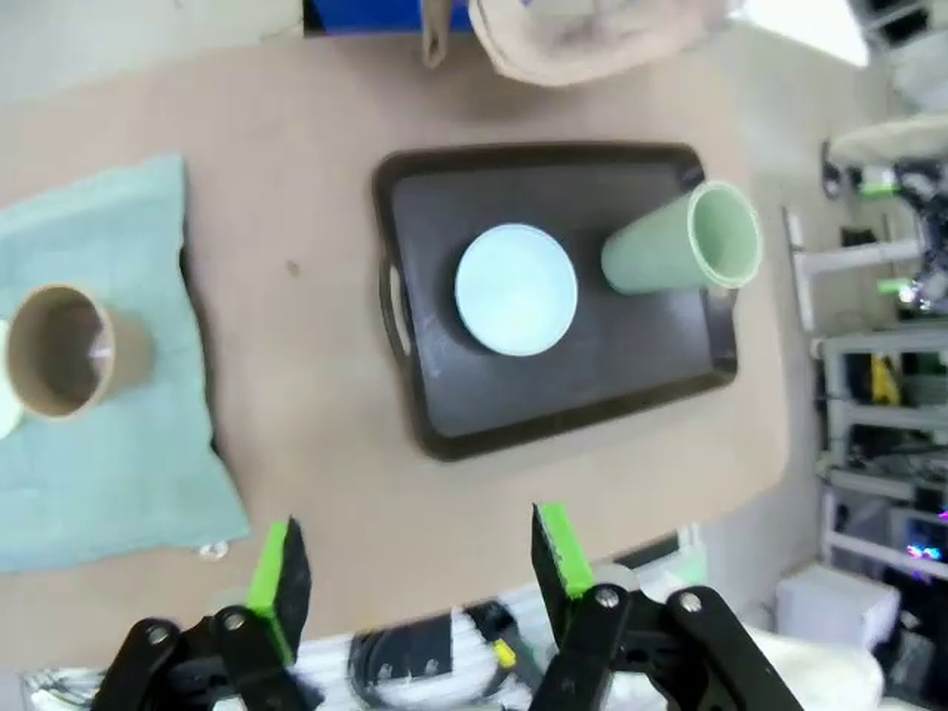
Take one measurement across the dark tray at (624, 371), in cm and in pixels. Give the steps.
True span ≈ 29.0 cm
Edge pixels: (516, 145), (590, 422)
Apparent span = √((590 - 516)² + (422 - 145)²) = 287 px
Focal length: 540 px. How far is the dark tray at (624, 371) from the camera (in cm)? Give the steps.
Distance from the camera = focal length · true span / apparent span = 540 · 29.0 / 287 = 54.6 cm
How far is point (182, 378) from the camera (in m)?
0.43
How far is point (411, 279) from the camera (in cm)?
49.6
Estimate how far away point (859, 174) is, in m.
1.90
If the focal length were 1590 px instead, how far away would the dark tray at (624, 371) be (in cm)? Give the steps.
Distance from the camera = focal length · true span / apparent span = 1590 · 29.0 / 287 = 160.7 cm
